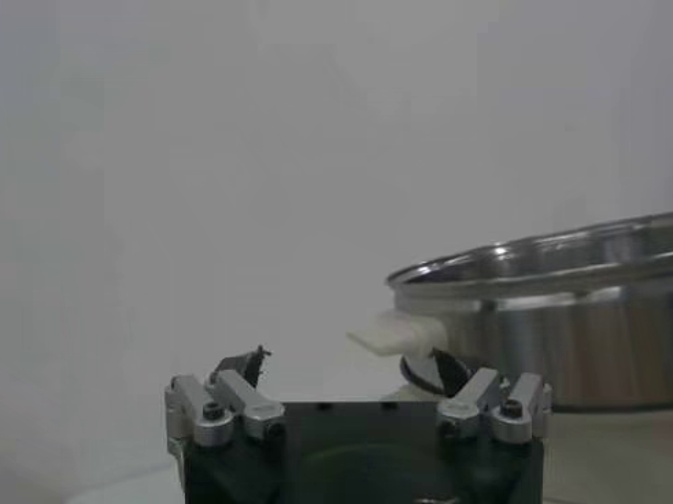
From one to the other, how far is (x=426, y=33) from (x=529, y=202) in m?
0.31

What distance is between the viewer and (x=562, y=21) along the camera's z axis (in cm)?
73.9

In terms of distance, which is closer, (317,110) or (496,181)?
(317,110)

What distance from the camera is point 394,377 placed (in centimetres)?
69.4

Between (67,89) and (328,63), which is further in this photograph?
(328,63)

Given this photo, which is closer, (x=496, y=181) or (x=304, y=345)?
(x=304, y=345)

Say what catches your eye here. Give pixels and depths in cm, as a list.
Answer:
- steamer (599, 322): 21.3 cm

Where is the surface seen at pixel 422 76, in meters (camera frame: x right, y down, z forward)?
(0.131, -0.268, 0.689)

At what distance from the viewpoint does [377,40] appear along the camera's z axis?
2.200ft

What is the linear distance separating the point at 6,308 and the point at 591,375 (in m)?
0.65

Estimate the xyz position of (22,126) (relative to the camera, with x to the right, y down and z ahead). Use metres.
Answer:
(-0.402, -0.160, 0.562)

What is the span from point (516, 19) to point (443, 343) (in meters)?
0.66

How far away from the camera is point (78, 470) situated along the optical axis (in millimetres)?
597

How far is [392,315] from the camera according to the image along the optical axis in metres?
0.31

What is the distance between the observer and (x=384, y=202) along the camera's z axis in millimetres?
682

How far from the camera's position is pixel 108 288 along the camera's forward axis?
0.60 metres

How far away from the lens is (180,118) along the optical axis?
60.9cm

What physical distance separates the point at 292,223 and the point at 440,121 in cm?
27.9
